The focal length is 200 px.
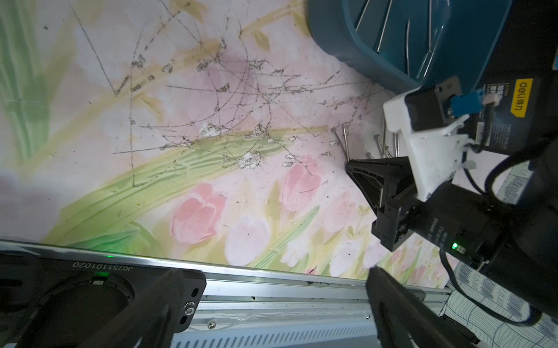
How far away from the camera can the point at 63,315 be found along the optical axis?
154 millimetres

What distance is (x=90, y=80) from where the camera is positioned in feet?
0.484

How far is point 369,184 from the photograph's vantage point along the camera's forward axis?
258 millimetres

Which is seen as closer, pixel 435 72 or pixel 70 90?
pixel 70 90

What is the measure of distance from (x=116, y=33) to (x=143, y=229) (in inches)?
6.20

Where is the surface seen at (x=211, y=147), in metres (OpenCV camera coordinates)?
(-0.064, -0.021, 0.198)

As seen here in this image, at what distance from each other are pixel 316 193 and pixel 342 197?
0.168 feet

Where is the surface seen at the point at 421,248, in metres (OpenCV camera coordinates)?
(0.346, 0.174, 0.462)

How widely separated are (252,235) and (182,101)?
6.43 inches

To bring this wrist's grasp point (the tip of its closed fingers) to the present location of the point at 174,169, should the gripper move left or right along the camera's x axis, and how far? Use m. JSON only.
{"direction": "left", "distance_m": 0.097}

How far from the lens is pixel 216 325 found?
10.19 inches

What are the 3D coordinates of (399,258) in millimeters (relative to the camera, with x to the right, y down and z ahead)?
(273, 184, 430)

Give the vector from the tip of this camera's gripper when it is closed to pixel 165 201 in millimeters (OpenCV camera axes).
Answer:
(-109, -21, 98)

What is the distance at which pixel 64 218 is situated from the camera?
164 millimetres

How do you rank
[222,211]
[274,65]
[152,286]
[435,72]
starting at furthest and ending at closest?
[435,72] > [222,211] > [274,65] > [152,286]

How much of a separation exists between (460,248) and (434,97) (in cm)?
11.9

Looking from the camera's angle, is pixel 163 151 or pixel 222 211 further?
pixel 222 211

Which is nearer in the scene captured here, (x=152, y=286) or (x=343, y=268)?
(x=152, y=286)

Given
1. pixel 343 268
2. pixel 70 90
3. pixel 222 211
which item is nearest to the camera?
pixel 70 90

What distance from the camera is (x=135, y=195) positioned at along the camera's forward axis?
0.181 meters

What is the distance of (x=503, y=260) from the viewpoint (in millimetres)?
142

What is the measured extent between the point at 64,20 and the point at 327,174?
0.910 ft

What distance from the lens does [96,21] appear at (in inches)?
5.51

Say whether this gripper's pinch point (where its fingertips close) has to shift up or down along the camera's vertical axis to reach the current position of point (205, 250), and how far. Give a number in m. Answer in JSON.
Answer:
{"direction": "down", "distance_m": 0.038}

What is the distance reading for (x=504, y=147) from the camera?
331 mm

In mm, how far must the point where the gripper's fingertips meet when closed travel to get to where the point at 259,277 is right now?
203

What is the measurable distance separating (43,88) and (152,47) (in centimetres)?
7.8
